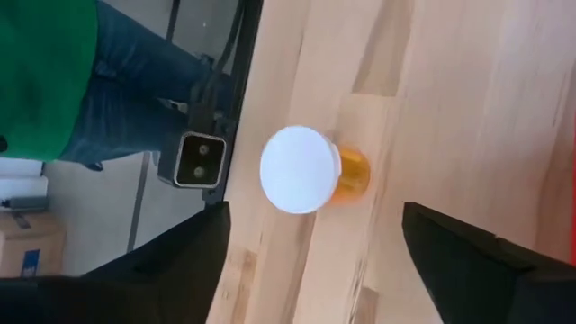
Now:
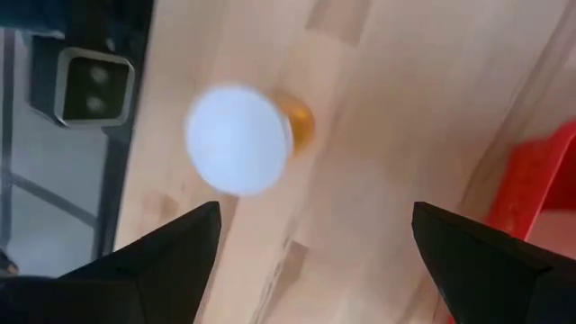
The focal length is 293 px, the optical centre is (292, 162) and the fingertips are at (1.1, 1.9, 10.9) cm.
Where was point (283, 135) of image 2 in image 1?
[332, 158]
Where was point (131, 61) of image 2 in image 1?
[226, 141]
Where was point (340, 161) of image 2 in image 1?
[398, 200]
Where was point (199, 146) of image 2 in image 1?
[270, 177]
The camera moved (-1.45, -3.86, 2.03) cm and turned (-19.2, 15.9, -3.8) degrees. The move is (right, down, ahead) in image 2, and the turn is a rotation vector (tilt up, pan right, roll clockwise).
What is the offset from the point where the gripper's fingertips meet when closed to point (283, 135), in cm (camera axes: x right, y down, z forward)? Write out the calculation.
In image 1: (332, 158)
Lens distortion: small
With the camera's turn undone = (332, 158) rotated by (19.2, -15.9, 3.8) degrees = (253, 55)
Disparity in y = 55 - 135 = -80 px
Pixels from centre = 55 - 162 = -107 px
Depth = (focal length * move down - pixels from centre * move ahead) / disparity = (293 * (-3.86) - (-107) * 2.03) / (-80) = (-1130.98 - (-217.21)) / (-80) = -913.77 / (-80) = 11.4 cm
Right of the camera = (x - centre x) * depth / focal length = (283 - 292) * 11.4 / 293 = -0.4 cm
Down from the camera = (y - centre y) * depth / focal length = (135 - 162) * 11.4 / 293 = -1.1 cm
From the fingertips = (right, down, depth) - fingertips = (-0.4, -1.1, 11.4) - (1.1, 1.9, 10.9) = (-1.5, -3.0, 0.5) cm
Would closing now pinch that exact spot? no
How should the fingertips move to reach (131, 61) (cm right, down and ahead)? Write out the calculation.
In image 1: (226, 141)
Lens distortion: small
With the camera's turn undone = (226, 141) rotated by (19.2, -15.9, 3.8) degrees = (126, 17)
Disparity in y = 17 - 61 = -44 px
Pixels from centre = 17 - 162 = -145 px
Depth = (focal length * move down - pixels from centre * move ahead) / disparity = (293 * (-3.86) - (-145) * 2.03) / (-44) = (-1130.98 - (-294.35)) / (-44) = -836.63 / (-44) = 19.0 cm
Right of the camera = (x - centre x) * depth / focal length = (131 - 292) * 19.0 / 293 = -10.4 cm
Down from the camera = (y - centre y) * depth / focal length = (61 - 162) * 19.0 / 293 = -6.5 cm
From the fingertips = (right, down, depth) - fingertips = (-10.4, -6.5, 19.0) - (1.1, 1.9, 10.9) = (-11.5, -8.4, 8.1) cm
Would closing now pinch that exact spot? no
